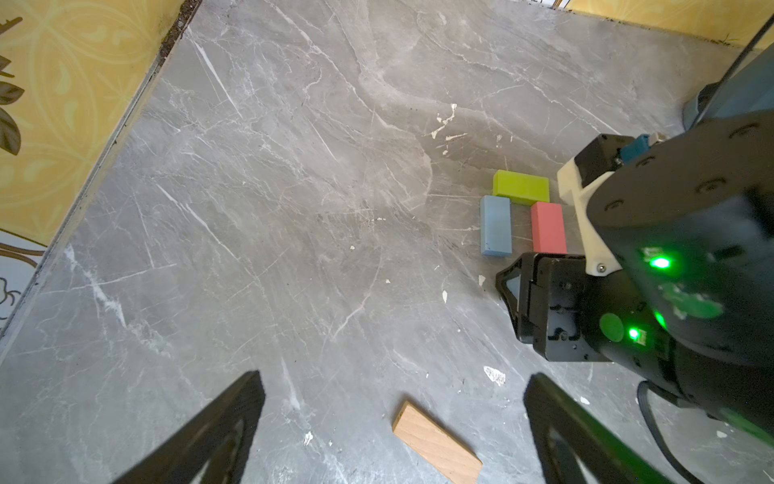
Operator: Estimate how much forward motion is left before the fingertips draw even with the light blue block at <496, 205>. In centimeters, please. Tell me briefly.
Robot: It's 22cm.
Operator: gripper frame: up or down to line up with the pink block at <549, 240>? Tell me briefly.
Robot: Go down.
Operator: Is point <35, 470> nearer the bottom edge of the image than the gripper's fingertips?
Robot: Yes.
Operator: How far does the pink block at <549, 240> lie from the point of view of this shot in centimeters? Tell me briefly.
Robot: Roughly 29cm.
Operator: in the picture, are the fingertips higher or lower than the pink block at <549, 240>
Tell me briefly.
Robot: The fingertips are lower in the picture.
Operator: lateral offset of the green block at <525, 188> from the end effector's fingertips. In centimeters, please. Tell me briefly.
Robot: Probably 15cm right.
